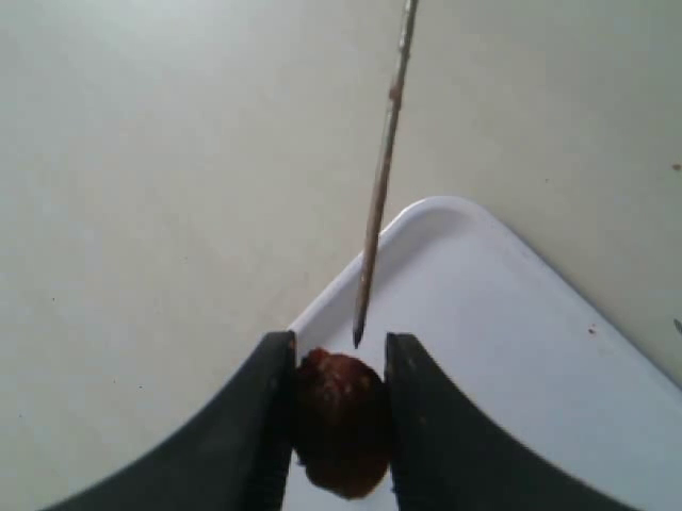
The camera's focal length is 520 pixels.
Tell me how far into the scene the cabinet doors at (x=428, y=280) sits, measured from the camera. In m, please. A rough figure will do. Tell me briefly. I can't tell, because I don't see any cabinet doors.
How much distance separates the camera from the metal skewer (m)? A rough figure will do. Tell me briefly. It's 0.27 metres away.
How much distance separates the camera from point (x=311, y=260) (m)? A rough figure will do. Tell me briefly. 0.28 metres from the camera.
